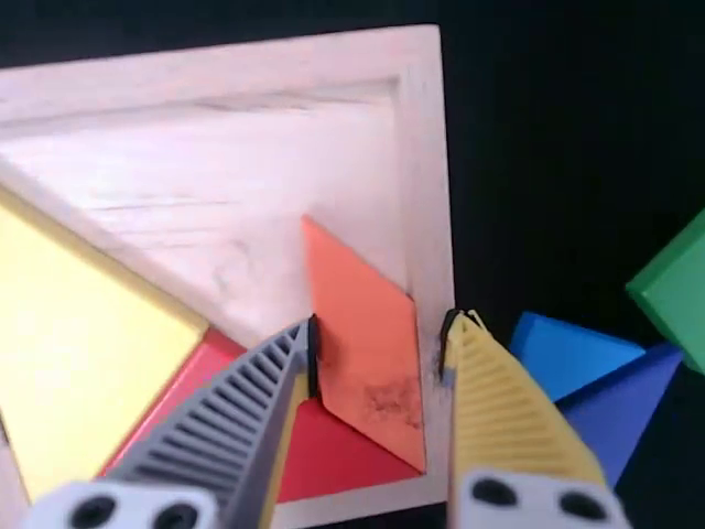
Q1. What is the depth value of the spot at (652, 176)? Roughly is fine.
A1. ~133 mm

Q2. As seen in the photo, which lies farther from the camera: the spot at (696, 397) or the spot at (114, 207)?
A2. the spot at (696, 397)

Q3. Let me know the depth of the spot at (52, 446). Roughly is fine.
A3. ~121 mm

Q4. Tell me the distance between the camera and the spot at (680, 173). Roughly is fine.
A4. ~134 mm

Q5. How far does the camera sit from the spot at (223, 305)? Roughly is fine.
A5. ~124 mm

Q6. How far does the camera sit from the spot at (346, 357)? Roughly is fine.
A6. ~126 mm

